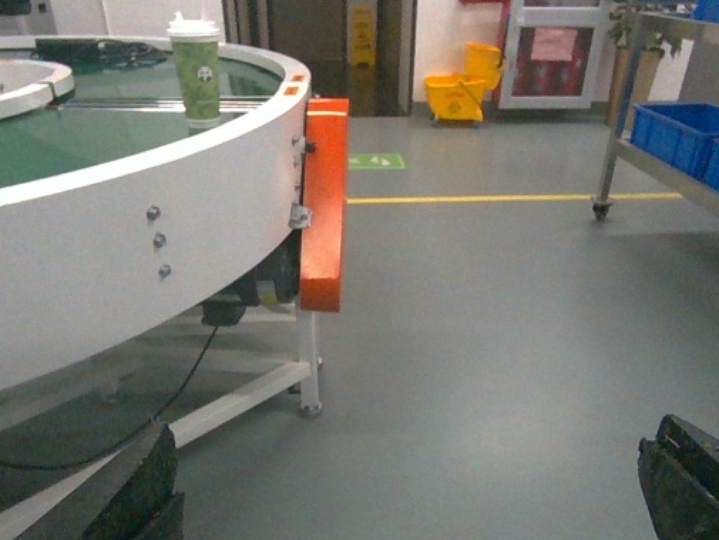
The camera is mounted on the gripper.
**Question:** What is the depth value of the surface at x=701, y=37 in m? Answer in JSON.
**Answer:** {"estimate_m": 2.0}

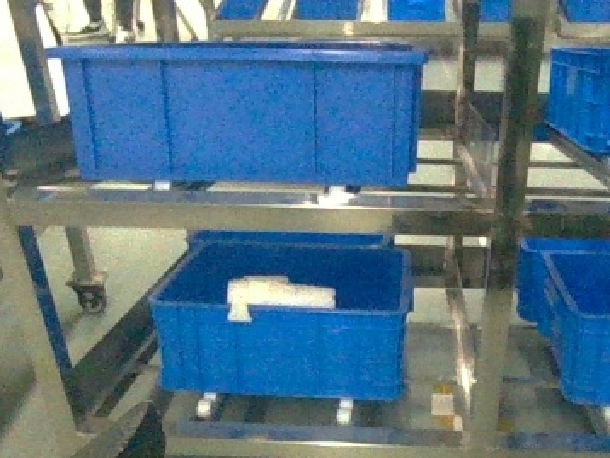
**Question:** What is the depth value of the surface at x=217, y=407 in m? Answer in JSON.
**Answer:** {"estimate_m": 1.2}

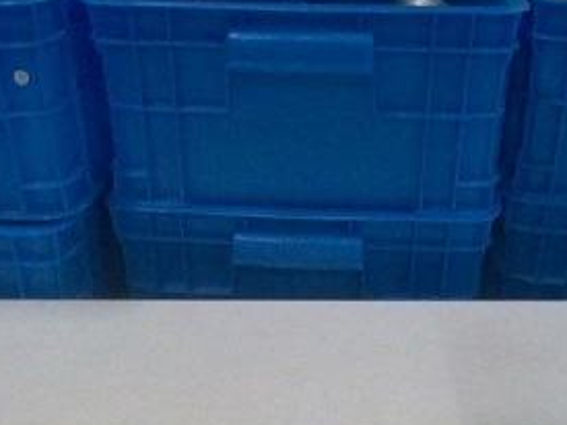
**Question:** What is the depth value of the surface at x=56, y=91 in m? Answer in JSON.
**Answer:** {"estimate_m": 0.6}

